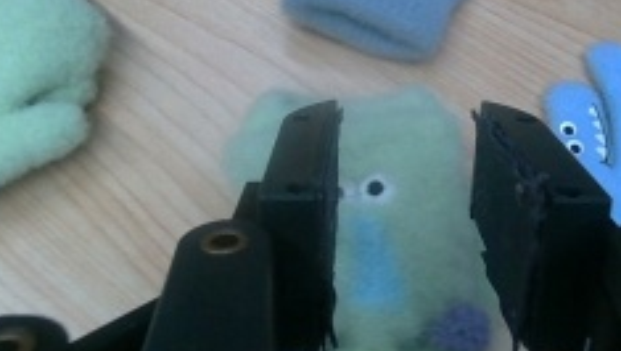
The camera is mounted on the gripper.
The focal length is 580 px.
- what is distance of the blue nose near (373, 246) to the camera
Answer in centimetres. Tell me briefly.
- In camera coordinates, the blue nose near (373, 246) has a depth of 15.1cm.
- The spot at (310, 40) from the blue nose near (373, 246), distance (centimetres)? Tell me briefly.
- Measured in 3D, the distance from the spot at (310, 40) to the blue nose near (373, 246) is 9.1cm.
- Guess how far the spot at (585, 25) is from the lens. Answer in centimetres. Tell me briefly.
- The range from the camera to the spot at (585, 25) is 21.1cm.
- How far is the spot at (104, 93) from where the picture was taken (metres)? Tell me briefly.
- The spot at (104, 93) is at a depth of 0.202m.
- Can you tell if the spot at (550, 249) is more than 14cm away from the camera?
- nope
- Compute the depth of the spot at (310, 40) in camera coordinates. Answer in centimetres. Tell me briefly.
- The spot at (310, 40) sits 21.0cm from the camera.
